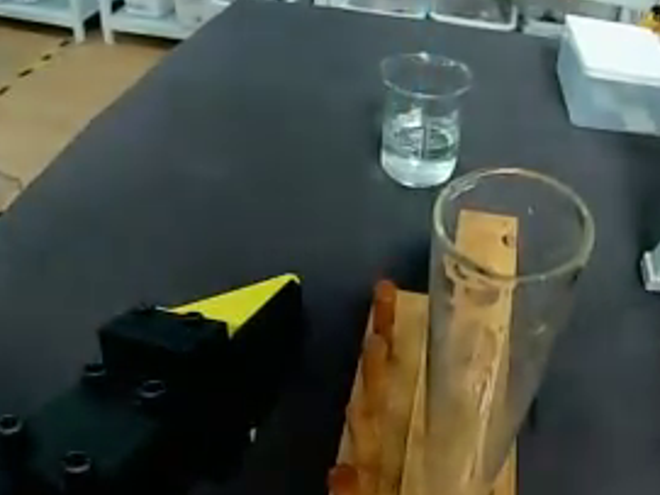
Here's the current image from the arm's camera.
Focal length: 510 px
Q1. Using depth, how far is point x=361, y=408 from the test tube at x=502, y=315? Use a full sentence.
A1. Measured point to point, point x=361, y=408 and the test tube at x=502, y=315 are 18.8 cm apart.

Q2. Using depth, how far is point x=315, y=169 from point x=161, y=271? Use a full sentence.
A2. Measured point to point, point x=315, y=169 and point x=161, y=271 are 14.6 cm apart.

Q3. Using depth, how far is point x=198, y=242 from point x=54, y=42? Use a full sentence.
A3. Measured point to point, point x=198, y=242 and point x=54, y=42 are 255.7 cm apart.

